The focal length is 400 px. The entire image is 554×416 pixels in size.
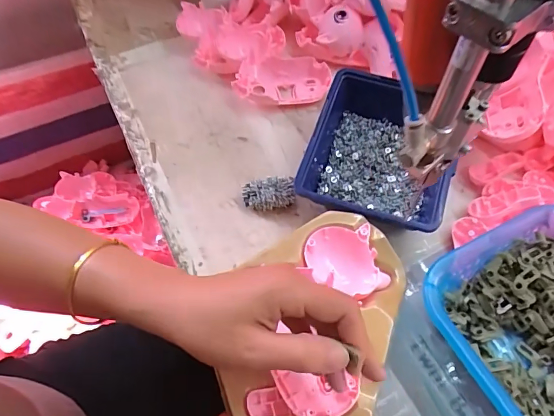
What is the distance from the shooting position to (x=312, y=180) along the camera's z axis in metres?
0.43

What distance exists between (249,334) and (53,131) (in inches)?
46.71

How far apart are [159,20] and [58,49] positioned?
1.187ft

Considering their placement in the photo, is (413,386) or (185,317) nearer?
(185,317)

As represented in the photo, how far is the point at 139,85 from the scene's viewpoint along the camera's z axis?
0.57m

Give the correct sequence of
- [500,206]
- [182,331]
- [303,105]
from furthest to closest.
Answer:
[303,105], [500,206], [182,331]

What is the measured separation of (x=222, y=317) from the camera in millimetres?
237

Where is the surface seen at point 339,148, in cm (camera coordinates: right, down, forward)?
(7.1, -6.8, 44.9)

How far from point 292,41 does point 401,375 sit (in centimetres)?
45.8

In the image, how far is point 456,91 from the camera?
16.6cm

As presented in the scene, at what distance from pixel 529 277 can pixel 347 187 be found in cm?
18.8

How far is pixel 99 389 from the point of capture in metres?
0.48

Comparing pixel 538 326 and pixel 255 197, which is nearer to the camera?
pixel 538 326

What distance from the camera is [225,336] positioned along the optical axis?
0.23 m

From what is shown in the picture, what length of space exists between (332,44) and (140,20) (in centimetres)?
31.2

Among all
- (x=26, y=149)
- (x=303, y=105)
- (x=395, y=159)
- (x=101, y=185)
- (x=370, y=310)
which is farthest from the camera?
(x=26, y=149)

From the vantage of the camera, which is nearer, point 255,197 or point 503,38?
point 503,38

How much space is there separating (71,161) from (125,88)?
802 mm

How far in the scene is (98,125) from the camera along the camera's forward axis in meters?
1.18

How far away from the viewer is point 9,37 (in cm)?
91.4

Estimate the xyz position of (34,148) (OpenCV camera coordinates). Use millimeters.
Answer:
(-694, -172, 1199)

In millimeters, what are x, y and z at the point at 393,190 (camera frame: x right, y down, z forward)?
(127, -19, 426)

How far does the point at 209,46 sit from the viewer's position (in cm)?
56.1
